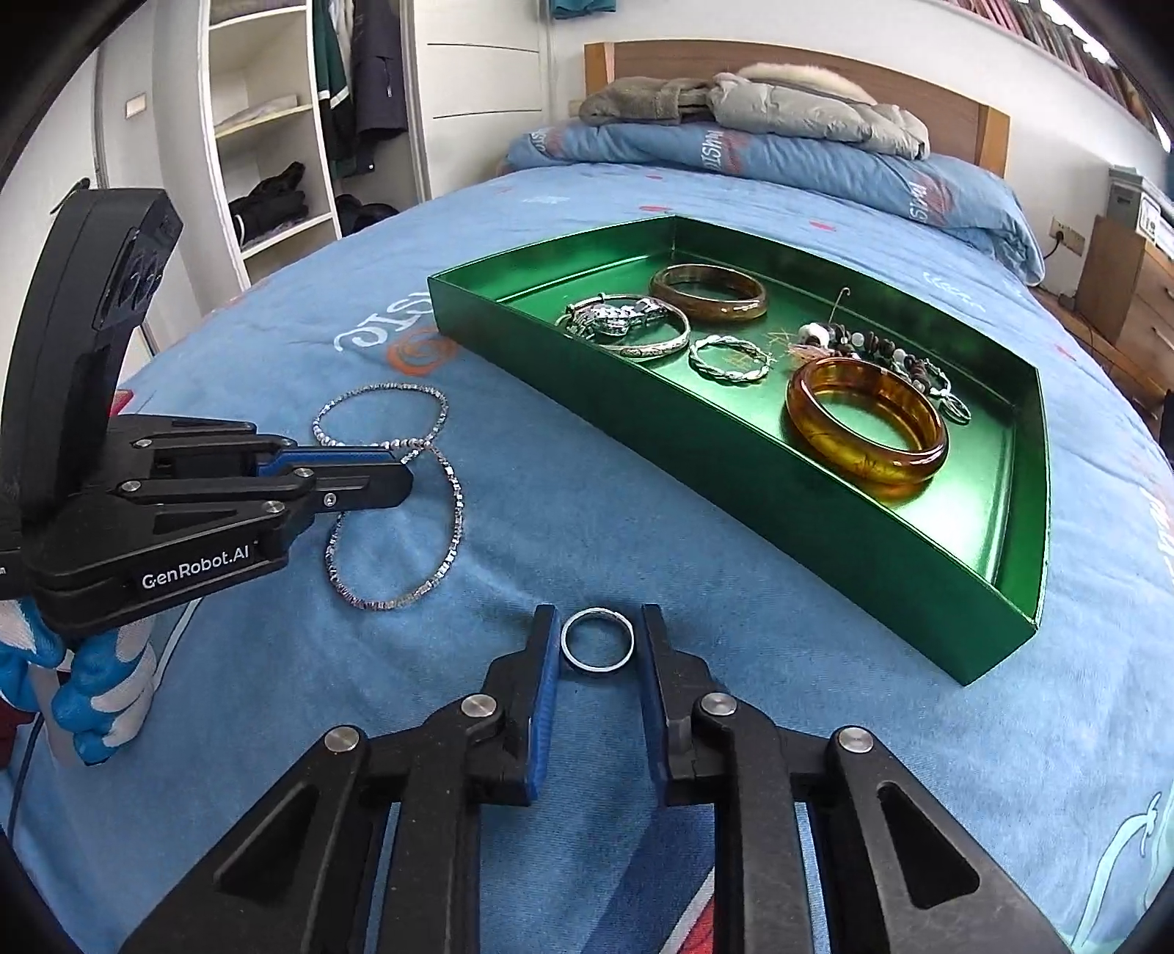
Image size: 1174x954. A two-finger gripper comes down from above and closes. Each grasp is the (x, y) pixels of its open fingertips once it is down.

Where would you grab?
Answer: [[776, 384], [956, 471]]

